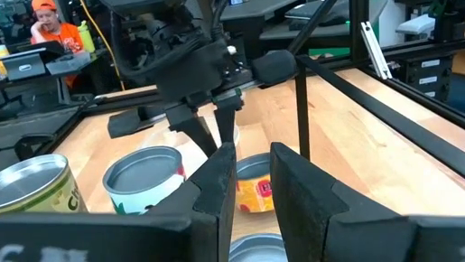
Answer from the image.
### how much sideways and how much vertical for the gripper to target the orange can located at (254, 199)
1) right by 20mm; up by 135mm
2) right by 20mm; down by 135mm
2

### fingertips to the orange can located at (254, 199), forward component along the gripper's axis only?
1) 236mm
2) 88mm
3) 54mm
4) 144mm
4

